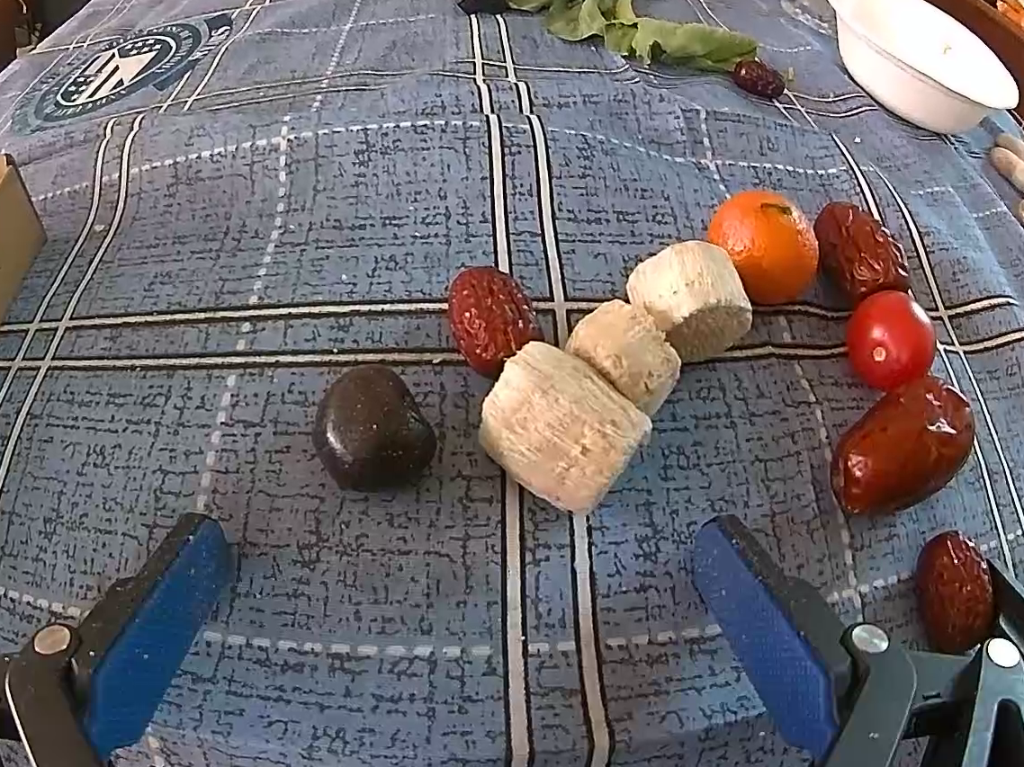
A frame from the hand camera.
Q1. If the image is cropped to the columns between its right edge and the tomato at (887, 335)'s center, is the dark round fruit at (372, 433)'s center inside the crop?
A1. No

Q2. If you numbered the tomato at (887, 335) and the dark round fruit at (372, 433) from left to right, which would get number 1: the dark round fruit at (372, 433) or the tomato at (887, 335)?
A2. The dark round fruit

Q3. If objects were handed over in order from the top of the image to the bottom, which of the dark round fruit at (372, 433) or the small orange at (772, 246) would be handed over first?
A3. The small orange

